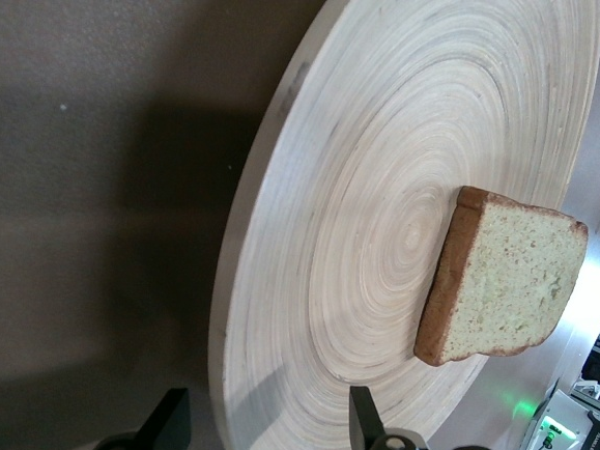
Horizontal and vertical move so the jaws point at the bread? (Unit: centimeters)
15.4 right, 5.1 up

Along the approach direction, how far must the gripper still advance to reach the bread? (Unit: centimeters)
10.5

